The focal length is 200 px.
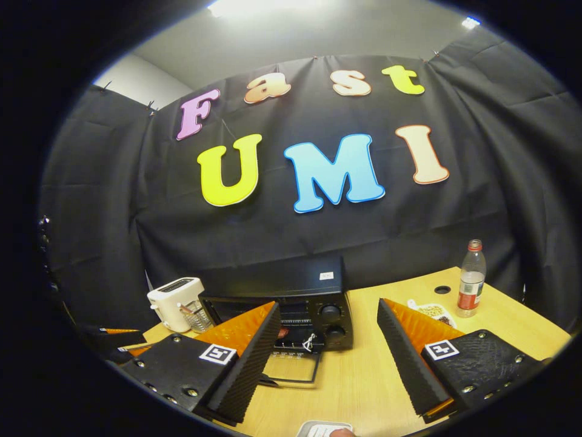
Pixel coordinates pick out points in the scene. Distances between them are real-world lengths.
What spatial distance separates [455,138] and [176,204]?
1291 millimetres

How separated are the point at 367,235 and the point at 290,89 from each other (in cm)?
78.9

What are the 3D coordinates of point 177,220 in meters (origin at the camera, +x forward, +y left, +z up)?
(0.808, 0.538, -0.005)

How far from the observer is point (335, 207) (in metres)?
0.660

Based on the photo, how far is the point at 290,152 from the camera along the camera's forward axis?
699 millimetres

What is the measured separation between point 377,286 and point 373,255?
0.124 metres

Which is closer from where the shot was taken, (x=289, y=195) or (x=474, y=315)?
(x=474, y=315)

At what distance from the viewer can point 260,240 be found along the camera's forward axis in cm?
72.1

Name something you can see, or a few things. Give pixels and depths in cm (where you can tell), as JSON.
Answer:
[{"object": "tabletop", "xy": [353, 388]}, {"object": "dish", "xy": [435, 311], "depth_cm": 31.7}, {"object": "oven", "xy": [293, 309], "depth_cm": 44.6}, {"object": "bottle", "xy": [471, 279], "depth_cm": 25.3}, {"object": "toaster", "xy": [171, 300], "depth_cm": 47.6}, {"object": "open door", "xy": [293, 367], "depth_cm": 28.5}]

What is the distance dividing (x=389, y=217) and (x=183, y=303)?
0.769 metres

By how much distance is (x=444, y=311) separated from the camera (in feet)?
0.988

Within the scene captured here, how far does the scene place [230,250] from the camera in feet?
2.461

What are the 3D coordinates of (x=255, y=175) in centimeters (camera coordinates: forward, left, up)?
(72.7, 13.9, 18.3)

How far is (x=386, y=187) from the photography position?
0.619 m

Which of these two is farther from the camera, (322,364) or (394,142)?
(394,142)

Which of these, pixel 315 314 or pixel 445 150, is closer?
pixel 315 314

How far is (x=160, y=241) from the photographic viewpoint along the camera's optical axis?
833mm

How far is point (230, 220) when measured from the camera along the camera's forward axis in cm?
75.0
